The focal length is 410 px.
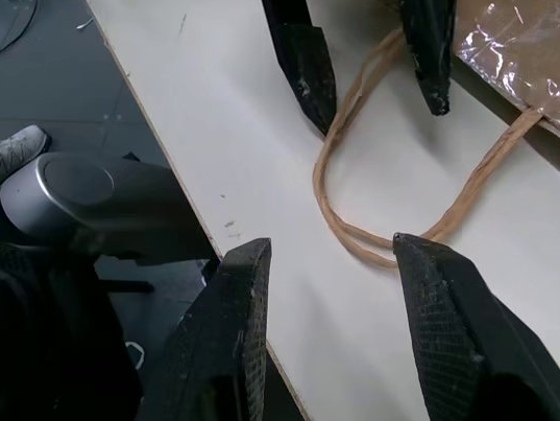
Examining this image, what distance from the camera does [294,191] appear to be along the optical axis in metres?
0.185

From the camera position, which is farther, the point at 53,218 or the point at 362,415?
the point at 53,218

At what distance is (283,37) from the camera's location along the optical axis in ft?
0.586

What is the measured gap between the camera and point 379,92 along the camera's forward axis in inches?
7.74

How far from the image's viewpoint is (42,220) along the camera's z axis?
12.76 inches

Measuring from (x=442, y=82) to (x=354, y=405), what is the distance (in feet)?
0.393

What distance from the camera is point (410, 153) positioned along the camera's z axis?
0.594 ft

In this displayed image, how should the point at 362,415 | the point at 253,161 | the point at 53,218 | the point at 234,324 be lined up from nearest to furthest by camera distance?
the point at 234,324, the point at 362,415, the point at 253,161, the point at 53,218

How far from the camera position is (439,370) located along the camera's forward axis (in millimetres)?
71

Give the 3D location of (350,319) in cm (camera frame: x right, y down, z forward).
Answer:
(2.7, 4.2, 15.7)

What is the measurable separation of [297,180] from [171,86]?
9.4cm

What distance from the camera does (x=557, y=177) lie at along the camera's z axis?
16.3cm

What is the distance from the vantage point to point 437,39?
0.141 metres

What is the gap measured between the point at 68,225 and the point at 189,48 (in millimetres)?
186

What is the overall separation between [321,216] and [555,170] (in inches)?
3.86

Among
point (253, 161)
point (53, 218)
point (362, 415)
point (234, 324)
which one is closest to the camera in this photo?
point (234, 324)

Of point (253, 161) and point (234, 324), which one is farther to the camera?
point (253, 161)

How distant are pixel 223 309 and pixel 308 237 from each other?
109 mm

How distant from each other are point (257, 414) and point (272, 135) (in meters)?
0.148

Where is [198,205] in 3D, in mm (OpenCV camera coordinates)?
(-38, -2, 193)

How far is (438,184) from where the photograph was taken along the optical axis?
0.566ft

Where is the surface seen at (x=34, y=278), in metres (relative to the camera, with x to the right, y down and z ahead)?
(-0.172, 0.048, 0.290)
